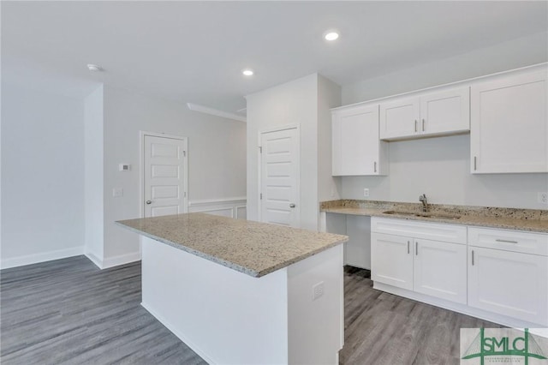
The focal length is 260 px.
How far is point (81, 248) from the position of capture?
4.41 meters

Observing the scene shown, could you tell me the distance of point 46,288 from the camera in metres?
3.09

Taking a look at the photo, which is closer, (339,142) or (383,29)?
(383,29)

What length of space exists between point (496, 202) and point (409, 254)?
104cm

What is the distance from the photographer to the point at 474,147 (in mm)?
2568

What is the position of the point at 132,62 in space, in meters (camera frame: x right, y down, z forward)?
(-1.65, -1.40, 2.97)

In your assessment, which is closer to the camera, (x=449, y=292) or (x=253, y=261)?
(x=253, y=261)

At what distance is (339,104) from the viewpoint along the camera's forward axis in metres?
3.78

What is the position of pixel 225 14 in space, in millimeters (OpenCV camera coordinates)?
(-403, -1395, 2127)

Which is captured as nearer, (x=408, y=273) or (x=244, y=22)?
(x=244, y=22)

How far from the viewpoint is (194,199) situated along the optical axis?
15.8 ft

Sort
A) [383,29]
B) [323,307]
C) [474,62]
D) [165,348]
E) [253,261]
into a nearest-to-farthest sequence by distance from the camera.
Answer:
[253,261], [323,307], [165,348], [383,29], [474,62]

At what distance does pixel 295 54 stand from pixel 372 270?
262cm

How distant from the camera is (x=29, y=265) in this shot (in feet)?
12.7

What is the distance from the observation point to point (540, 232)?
81.0 inches

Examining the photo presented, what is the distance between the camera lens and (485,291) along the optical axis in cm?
230

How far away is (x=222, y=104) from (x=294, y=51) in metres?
2.32

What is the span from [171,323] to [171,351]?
30 cm

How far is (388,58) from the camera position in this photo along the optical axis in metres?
2.93

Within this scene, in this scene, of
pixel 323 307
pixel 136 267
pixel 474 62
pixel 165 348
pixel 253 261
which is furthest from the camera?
pixel 136 267

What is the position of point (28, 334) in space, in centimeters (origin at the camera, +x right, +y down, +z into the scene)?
(-210, 130, 218)

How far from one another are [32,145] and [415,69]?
560 centimetres

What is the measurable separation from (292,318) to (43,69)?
4.06 m
